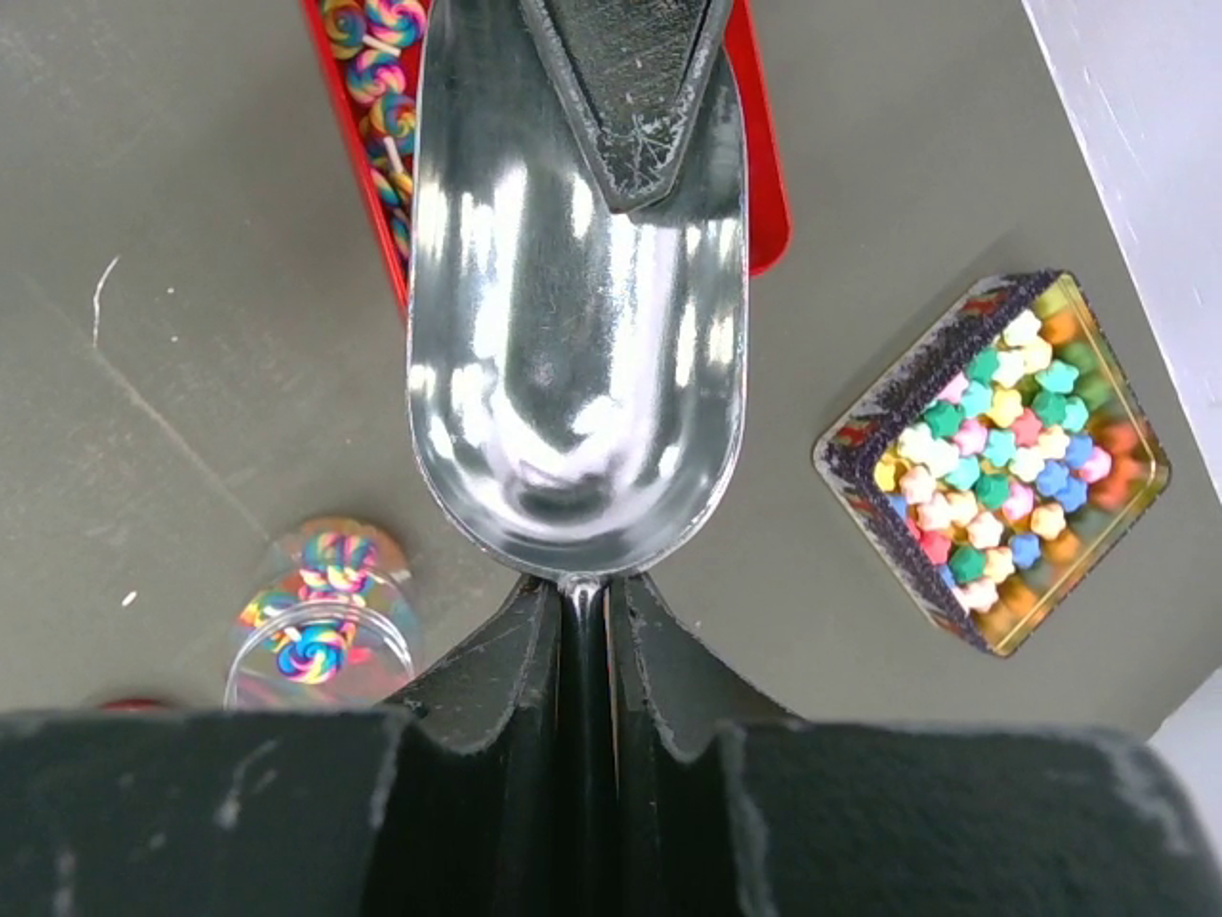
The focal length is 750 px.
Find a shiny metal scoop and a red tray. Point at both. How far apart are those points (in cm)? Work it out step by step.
Shiny metal scoop: pixel (579, 329), depth ≈ 12.5 cm
Red tray: pixel (770, 228), depth ≈ 36.3 cm
Difference in the image plane ≈ 12.4 cm
Depth difference = 36.3 − 12.5 = 23.8 cm
Distance = √(difference in the image plane² + depth difference²) = √(12.4² + 23.8²) = 26.8 cm
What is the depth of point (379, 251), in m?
0.354
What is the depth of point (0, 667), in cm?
33.5
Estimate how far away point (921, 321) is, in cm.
45.4
